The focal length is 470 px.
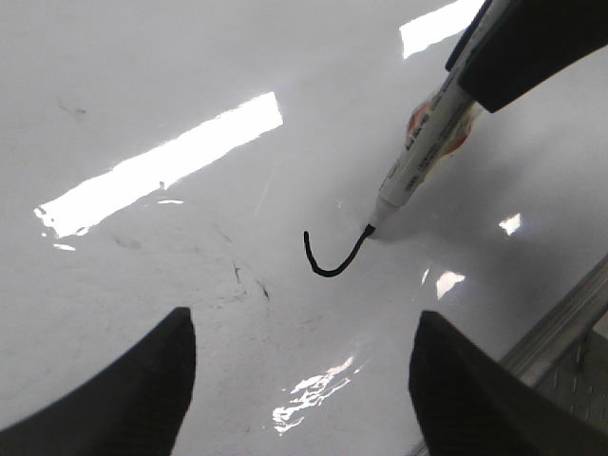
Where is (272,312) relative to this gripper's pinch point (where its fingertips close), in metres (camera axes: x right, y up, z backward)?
(-0.015, -0.015, -0.101)

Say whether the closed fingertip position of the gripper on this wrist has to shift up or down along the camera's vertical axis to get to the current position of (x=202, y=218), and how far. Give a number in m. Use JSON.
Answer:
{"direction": "up", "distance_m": 0.028}

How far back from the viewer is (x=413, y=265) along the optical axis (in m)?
0.247

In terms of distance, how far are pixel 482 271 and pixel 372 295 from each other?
0.068 m

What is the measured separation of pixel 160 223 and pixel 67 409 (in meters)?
0.152

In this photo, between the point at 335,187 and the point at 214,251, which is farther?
the point at 335,187

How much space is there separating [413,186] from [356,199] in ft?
0.118

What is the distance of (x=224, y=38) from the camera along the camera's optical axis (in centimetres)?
26.9

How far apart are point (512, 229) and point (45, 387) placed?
0.247 metres

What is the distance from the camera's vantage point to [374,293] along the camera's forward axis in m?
0.234

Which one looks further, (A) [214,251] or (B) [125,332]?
(A) [214,251]

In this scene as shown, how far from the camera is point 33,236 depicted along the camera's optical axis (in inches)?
7.94

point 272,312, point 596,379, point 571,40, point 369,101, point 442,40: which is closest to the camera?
point 571,40

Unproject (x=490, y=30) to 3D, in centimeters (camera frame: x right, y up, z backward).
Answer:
(7.1, 6.8, -18.1)

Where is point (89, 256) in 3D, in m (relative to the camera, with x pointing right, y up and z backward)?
(-0.093, -0.021, -0.204)

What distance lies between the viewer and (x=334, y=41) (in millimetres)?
292

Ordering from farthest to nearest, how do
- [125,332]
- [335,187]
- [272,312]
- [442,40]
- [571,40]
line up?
1. [442,40]
2. [335,187]
3. [272,312]
4. [125,332]
5. [571,40]

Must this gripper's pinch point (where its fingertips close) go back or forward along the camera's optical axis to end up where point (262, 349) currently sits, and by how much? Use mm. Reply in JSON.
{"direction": "forward", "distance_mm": 93}

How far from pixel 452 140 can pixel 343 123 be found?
0.072 meters

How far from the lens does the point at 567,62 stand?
17.7cm

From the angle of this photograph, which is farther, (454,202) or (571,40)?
(454,202)

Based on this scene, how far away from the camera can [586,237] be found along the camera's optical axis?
289 millimetres

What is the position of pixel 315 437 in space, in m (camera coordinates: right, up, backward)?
(0.005, -0.097, -0.201)

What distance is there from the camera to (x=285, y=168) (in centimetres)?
24.8

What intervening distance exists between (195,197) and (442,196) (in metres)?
0.139

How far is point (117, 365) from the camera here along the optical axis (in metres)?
0.085

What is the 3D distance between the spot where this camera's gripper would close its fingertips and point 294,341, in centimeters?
10.2
